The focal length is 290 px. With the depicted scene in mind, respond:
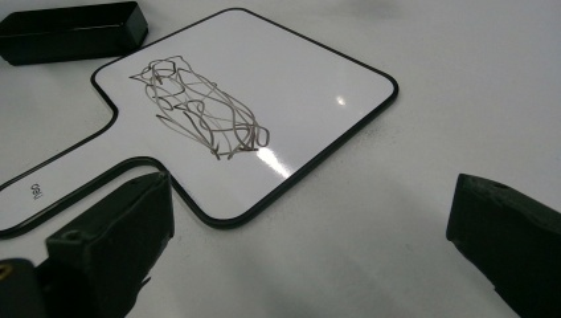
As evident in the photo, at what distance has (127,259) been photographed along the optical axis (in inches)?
2.53

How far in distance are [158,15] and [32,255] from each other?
0.261 meters

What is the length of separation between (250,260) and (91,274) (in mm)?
92

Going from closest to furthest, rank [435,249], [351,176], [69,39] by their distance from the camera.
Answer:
[435,249] < [351,176] < [69,39]

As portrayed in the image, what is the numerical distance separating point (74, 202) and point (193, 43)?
16.7cm

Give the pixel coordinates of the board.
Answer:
[298,80]

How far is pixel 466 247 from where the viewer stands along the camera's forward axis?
0.080 m

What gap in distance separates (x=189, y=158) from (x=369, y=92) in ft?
0.422

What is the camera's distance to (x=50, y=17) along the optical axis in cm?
26.5

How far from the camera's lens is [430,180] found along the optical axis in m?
0.158

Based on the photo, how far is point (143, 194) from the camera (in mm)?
70

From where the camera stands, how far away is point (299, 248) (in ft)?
0.461

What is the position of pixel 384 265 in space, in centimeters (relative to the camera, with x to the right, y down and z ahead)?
(4.8, 4.9, 13.3)

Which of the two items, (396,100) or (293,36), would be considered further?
(293,36)

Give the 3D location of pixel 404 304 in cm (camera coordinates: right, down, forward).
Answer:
(5.3, 6.2, 12.2)

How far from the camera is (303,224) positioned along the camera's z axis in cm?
14.8

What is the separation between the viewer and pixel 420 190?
15.5 cm

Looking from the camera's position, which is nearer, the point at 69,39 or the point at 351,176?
the point at 351,176
